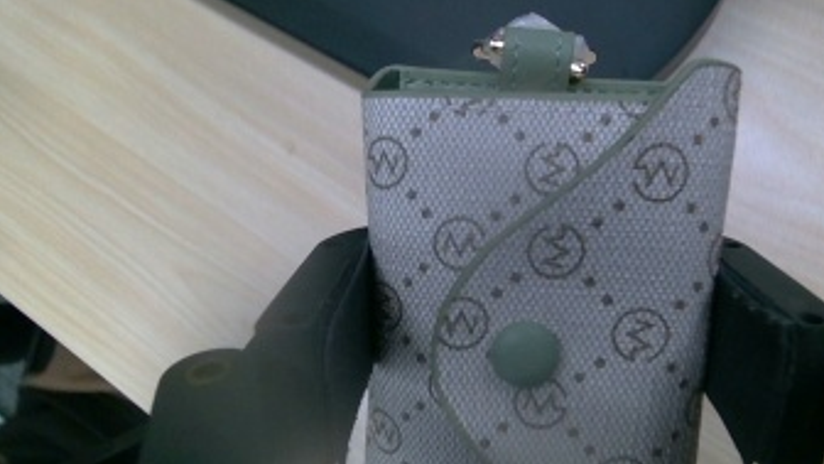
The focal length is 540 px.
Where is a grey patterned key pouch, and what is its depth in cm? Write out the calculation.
Pixel: (548, 175)
Edges: (378, 277), (712, 277)
Size in pixels = 712 - 378 = 334 px
Actual size ≈ 5.1 cm
Distance from the camera = focal length · actual size / size in pixels = 540 · 5.1 / 334 = 8.2 cm
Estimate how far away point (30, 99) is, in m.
0.272
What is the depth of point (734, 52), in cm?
18.7
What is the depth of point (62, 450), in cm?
31.8
